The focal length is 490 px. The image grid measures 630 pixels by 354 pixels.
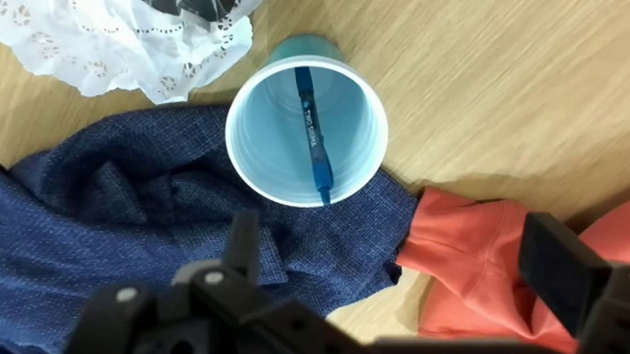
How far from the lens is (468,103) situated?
16.56 inches

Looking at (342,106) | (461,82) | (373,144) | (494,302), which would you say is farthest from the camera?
(494,302)

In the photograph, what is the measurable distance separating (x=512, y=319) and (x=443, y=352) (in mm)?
378

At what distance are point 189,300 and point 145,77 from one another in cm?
29.9

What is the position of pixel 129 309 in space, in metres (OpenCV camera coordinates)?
(-0.039, 0.028, 0.101)

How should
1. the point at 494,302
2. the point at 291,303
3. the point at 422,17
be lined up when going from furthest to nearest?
the point at 494,302
the point at 422,17
the point at 291,303

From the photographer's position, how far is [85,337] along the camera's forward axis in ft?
0.30

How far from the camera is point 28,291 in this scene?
408 millimetres

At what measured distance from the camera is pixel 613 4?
15.02 inches

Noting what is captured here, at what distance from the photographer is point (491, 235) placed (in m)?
0.45

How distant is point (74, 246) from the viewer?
0.38 m

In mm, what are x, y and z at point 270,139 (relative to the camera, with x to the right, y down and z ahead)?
(-32, -27, 351)

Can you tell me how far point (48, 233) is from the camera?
0.37 metres

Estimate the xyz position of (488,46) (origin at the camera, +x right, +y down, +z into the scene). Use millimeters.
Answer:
(138, -105, 396)

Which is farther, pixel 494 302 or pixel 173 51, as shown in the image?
pixel 494 302

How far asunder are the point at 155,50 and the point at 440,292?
35.5cm

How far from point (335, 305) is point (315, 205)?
8.51 inches

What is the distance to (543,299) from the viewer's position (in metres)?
0.15

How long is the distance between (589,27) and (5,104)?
47.6cm

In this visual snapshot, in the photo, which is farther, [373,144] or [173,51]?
[173,51]

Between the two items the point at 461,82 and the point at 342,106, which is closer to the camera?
the point at 342,106

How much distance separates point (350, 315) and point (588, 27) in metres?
0.36

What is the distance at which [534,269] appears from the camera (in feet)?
0.50
